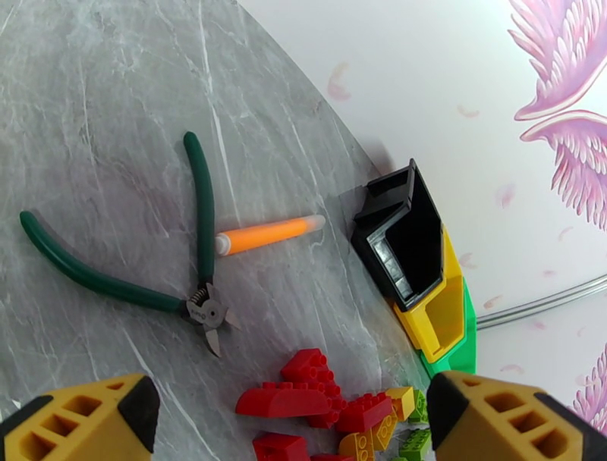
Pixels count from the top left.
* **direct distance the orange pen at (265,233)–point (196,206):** 5.8 cm
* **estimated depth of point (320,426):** 22.5 cm
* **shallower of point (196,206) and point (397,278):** point (196,206)
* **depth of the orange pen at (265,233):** 24.3 cm
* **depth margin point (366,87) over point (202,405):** 25.2 cm
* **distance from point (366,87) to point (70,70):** 39.0 cm
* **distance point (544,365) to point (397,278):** 68.1 cm
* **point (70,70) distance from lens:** 14.9 cm
